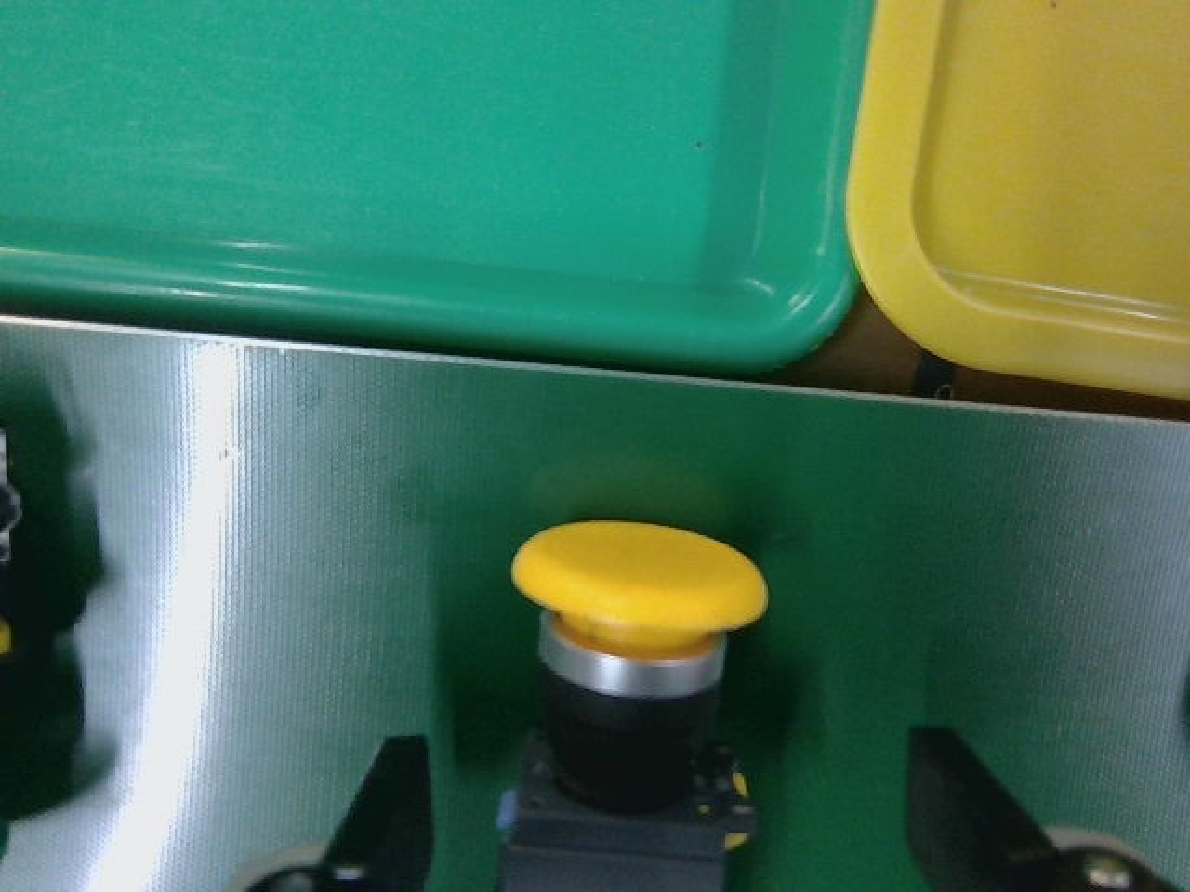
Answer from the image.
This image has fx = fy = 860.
Give me a length estimate for the yellow button at column 638, row 590. Give it in centimetres. Digits only. 3.9
